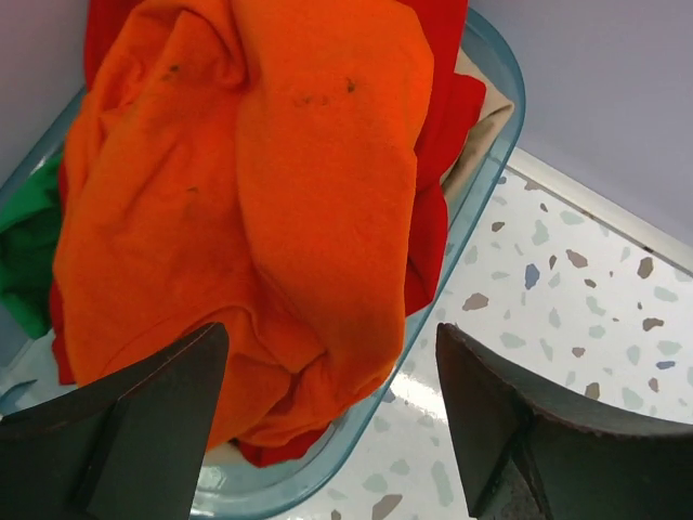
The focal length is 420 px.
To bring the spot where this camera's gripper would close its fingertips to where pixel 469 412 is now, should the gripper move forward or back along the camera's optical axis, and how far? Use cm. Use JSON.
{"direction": "back", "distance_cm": 4.0}

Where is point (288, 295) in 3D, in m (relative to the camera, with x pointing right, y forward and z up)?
(-0.029, 0.187, -0.014)

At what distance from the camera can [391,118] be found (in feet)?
0.579

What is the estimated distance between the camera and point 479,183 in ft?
0.882

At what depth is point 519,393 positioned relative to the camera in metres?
0.085

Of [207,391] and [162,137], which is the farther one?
[162,137]

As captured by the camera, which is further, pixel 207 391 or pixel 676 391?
pixel 676 391

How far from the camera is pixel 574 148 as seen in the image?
1.108 feet

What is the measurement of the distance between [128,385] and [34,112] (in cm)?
23.3

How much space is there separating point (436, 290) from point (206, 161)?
0.470 ft

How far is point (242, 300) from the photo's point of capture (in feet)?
0.661

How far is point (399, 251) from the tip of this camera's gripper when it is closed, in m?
0.050

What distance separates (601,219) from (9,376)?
465 millimetres

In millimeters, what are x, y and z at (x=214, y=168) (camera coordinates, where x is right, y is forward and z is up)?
(-68, 208, 47)

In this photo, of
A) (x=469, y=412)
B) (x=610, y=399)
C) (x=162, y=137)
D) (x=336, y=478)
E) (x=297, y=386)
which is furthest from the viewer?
(x=610, y=399)

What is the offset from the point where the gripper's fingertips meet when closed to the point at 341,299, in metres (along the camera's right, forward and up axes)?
(0.003, 0.035, 0.009)

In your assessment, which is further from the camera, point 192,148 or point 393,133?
point 192,148

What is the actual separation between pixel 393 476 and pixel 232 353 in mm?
176

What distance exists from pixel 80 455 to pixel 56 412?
0.012 m

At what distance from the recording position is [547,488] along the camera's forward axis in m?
0.067

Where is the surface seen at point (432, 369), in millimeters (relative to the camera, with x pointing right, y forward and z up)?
(61, 324, -82)

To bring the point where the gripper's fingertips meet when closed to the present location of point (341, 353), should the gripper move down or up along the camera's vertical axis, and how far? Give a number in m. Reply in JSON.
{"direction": "down", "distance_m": 0.019}

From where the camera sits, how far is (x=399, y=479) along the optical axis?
30.7cm

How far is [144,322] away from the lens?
200 mm

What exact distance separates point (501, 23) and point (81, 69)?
0.268 m

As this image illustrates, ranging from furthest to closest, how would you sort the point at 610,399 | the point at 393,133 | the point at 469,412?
1. the point at 610,399
2. the point at 393,133
3. the point at 469,412

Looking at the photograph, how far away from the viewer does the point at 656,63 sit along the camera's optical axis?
0.245 metres
